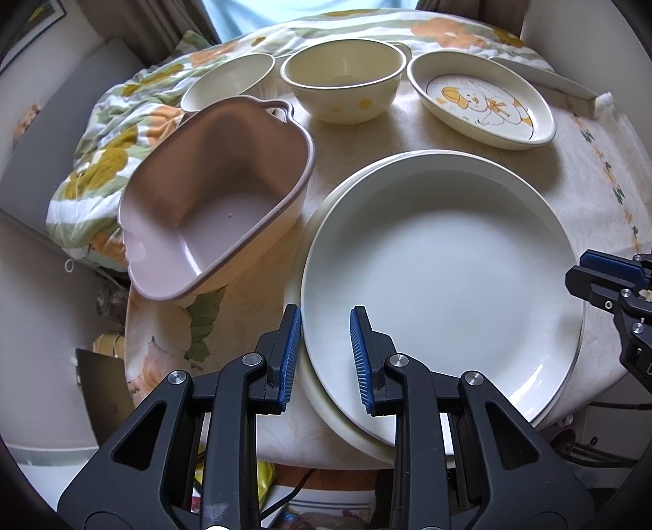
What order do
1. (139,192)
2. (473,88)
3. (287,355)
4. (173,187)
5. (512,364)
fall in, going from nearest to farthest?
(287,355) → (512,364) → (139,192) → (173,187) → (473,88)

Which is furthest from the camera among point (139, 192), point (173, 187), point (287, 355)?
point (173, 187)

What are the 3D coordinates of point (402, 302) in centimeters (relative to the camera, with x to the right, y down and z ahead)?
(4.7, 3.1, 14.6)

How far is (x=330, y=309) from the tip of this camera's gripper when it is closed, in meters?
0.005

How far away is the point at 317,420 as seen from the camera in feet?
0.462

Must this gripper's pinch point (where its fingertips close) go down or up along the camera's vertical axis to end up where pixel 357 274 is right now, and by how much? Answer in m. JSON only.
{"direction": "up", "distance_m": 0.021}

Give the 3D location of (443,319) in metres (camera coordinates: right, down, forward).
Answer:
(0.073, 0.042, 0.141)

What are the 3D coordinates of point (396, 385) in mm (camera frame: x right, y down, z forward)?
(22, 42, 69)

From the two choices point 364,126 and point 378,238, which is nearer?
point 378,238

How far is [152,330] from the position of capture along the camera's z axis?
0.180 m

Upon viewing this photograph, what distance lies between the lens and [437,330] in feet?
0.456

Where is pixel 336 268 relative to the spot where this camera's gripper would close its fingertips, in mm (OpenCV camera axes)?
(6, -25, 10)

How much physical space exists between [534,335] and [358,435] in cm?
12.5

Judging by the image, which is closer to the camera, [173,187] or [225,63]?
[173,187]

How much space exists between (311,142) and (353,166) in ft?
0.247

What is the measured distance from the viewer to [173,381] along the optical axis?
0.063m

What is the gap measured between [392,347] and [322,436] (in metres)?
0.107

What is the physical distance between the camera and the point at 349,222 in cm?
14.6

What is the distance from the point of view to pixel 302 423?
0.463 ft

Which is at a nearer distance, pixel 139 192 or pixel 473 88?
pixel 139 192

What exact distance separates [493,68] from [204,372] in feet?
1.550

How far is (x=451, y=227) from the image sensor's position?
156mm

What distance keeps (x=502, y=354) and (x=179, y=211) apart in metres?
0.295

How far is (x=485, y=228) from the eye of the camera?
15.0 centimetres

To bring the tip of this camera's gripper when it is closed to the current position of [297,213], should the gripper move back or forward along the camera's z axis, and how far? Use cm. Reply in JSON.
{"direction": "forward", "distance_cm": 3.8}

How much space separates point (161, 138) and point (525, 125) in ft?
2.913

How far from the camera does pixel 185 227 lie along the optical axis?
216 millimetres
